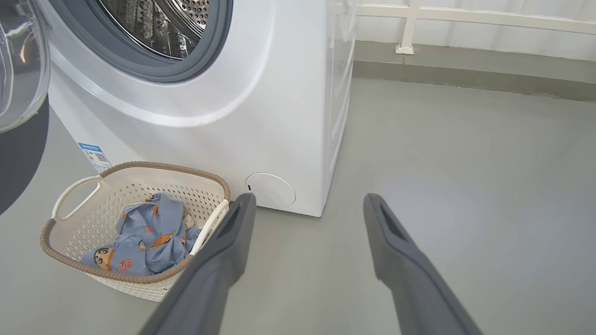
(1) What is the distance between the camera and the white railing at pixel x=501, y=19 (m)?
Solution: 0.892 m
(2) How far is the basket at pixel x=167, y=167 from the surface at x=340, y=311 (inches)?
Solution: 15.7 in
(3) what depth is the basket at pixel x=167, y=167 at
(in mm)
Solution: 533 mm
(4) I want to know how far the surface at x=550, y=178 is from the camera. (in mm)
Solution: 628 mm
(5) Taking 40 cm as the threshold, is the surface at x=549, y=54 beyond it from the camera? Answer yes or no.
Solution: yes
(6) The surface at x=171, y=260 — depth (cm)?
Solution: 44.0 cm
